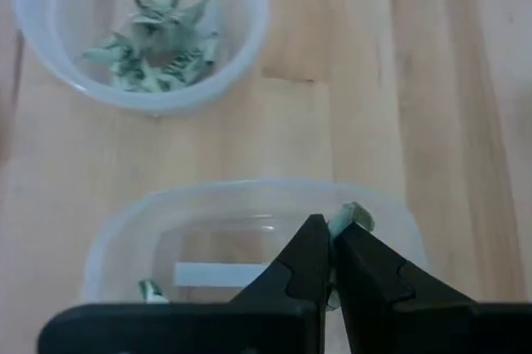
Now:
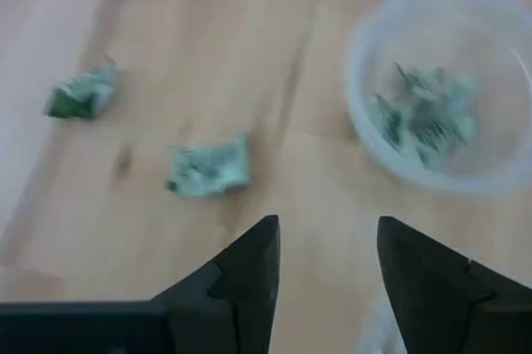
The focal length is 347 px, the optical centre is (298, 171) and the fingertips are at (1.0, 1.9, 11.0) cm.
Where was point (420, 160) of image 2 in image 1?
[159, 90]
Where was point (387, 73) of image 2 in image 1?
[128, 9]
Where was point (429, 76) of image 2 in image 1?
[163, 4]
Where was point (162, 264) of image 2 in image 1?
out of view
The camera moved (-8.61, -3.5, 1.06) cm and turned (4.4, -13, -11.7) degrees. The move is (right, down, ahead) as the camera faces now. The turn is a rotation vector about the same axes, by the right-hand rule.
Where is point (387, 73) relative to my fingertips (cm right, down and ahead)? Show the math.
Match in image 1: (128, 9)
Lens distortion: small
With the camera's turn undone = (128, 9) rotated by (-4.4, 13, 11.7) degrees = (250, 30)
Disparity in x = 250 - 387 = -137 px
Pixels from centre = 250 - 298 = -48 px
Depth = (focal length * move right - pixels from centre * move ahead) / disparity = (347 * (-8.61) - (-48) * 1.06) / (-137) = (-2987.67 - (-50.88)) / (-137) = -2936.79 / (-137) = 21.4 cm
Right of the camera = (x - centre x) * depth / focal length = (387 - 298) * 21.4 / 347 = 5.5 cm
Down from the camera = (y - centre y) * depth / focal length = (73 - 171) * 21.4 / 347 = -6.0 cm
Offset = (right, down, depth) - fingertips = (5.5, -6.0, 21.4) - (1.0, 1.9, 11.0) = (4.5, -7.9, 10.4) cm
Between the fingers? no
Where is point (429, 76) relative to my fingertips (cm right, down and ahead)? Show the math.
Match in image 1: (163, 4)
Lens distortion: small
With the camera's turn undone = (163, 4) rotated by (-4.4, 13, 11.7) degrees = (280, 29)
Disparity in x = 280 - 429 = -149 px
Pixels from centre = 280 - 298 = -18 px
Depth = (focal length * move right - pixels from centre * move ahead) / disparity = (347 * (-8.61) - (-18) * 1.06) / (-149) = (-2987.67 - (-19.08)) / (-149) = -2968.59 / (-149) = 19.9 cm
Right of the camera = (x - centre x) * depth / focal length = (429 - 298) * 19.9 / 347 = 7.5 cm
Down from the camera = (y - centre y) * depth / focal length = (76 - 171) * 19.9 / 347 = -5.4 cm
Offset = (right, down, depth) - fingertips = (7.5, -5.4, 19.9) - (1.0, 1.9, 11.0) = (6.5, -7.3, 8.9) cm
Between the fingers? no
